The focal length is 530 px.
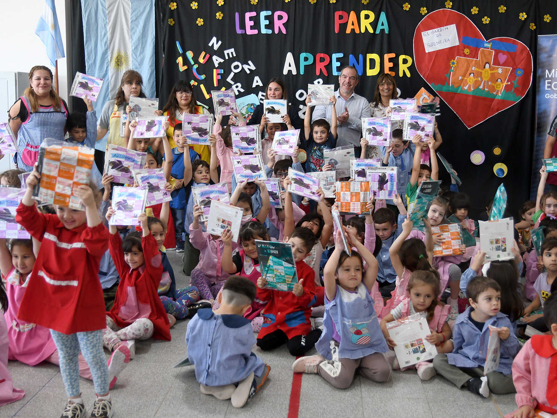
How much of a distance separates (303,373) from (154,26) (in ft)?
16.2

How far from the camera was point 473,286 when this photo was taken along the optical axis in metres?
2.99

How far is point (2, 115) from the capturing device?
6.47 m

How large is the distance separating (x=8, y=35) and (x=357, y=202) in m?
5.22

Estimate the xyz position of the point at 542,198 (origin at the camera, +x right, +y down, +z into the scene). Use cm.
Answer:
(236, -9, 462)

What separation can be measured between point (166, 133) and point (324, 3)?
267cm

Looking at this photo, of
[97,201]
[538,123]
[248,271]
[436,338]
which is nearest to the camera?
[97,201]

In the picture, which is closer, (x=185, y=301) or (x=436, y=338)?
(x=436, y=338)

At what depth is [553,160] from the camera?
15.5 ft

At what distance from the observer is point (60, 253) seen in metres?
2.47

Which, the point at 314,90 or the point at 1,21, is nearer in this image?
the point at 314,90

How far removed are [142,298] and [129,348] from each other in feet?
1.26

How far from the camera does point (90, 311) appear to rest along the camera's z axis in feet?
8.14

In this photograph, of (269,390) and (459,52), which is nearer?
(269,390)

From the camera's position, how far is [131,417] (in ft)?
8.72

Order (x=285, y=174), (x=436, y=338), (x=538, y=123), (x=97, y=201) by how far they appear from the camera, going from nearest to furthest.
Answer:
1. (x=97, y=201)
2. (x=436, y=338)
3. (x=285, y=174)
4. (x=538, y=123)

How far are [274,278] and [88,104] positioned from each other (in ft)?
9.90

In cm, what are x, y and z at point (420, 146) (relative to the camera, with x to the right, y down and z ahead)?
(136, -60, 501)

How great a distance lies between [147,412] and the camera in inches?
107

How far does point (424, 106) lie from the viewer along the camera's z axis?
5255mm

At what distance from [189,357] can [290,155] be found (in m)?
2.64

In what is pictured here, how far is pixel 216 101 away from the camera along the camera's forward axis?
526 centimetres

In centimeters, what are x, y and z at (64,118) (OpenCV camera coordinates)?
(-200, -84, 503)
